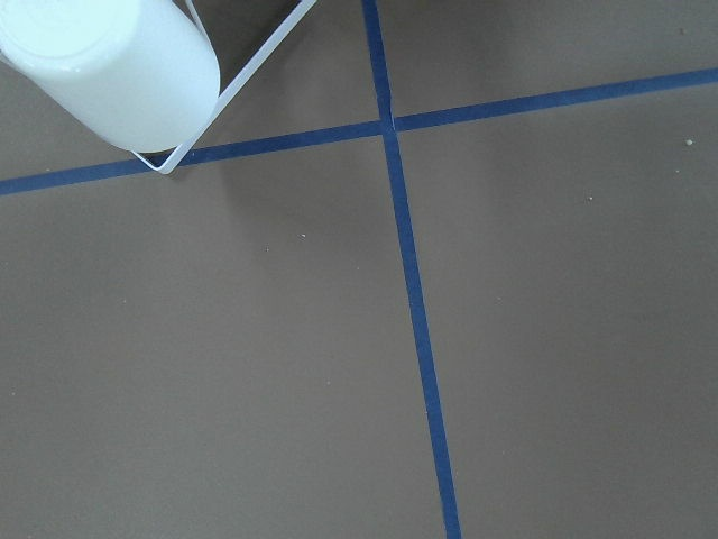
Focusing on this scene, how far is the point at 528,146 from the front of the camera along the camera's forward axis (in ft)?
1.142

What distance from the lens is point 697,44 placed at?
348 millimetres

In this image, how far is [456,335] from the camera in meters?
0.347

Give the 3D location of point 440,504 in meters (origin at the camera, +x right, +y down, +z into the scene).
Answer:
(0.054, 0.154, 0.346)

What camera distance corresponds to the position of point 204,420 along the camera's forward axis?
347 millimetres

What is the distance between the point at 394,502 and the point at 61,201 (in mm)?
299

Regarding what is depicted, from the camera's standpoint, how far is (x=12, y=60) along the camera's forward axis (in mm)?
188

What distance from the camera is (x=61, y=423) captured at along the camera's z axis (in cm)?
34.7

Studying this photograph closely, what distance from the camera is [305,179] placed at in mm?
349

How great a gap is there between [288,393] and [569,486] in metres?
0.196

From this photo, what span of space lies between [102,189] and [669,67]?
0.388 metres

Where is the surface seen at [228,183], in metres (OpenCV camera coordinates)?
(-0.088, -0.059, 0.349)

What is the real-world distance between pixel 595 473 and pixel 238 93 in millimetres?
347

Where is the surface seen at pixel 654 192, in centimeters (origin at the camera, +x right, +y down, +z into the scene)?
(19.7, -5.3, 34.7)

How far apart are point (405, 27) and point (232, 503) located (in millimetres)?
338

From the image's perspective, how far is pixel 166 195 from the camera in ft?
1.144

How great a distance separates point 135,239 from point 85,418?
123mm

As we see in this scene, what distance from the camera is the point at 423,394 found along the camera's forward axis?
13.66 inches
